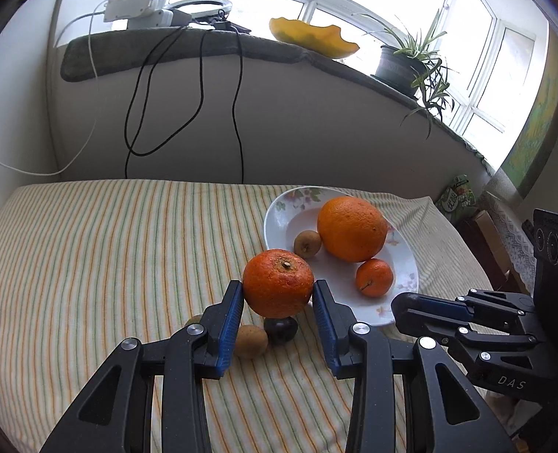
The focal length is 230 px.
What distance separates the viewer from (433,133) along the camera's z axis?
1.622ft

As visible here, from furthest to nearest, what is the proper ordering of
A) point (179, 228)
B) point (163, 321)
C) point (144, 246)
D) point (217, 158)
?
1. point (217, 158)
2. point (179, 228)
3. point (144, 246)
4. point (163, 321)

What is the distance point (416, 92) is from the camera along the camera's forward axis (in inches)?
16.84

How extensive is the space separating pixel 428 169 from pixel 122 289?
79.6 cm

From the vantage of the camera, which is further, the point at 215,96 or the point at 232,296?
the point at 215,96

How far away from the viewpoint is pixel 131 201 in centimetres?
21.3

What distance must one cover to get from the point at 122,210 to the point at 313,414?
0.849 feet

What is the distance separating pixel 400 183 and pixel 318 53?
456mm

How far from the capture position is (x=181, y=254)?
0.628 feet

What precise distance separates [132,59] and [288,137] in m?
0.323

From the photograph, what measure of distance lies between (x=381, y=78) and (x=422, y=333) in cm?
57.6

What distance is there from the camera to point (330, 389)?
0.451 feet

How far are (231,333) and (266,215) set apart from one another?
138mm

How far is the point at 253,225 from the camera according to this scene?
244 mm

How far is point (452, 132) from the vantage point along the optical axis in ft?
1.652

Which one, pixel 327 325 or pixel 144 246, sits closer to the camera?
pixel 327 325

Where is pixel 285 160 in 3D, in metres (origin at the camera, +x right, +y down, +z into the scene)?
(0.013, -0.136, 0.452)

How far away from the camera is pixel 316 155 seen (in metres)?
0.464

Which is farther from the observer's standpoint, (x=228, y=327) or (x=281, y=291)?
(x=281, y=291)

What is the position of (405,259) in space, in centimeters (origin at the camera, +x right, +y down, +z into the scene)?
(14.8, 3.8, 23.4)

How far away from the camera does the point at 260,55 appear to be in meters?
0.285

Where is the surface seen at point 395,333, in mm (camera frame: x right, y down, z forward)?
(117, 107, 188)

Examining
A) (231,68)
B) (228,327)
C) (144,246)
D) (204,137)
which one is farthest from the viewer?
(204,137)
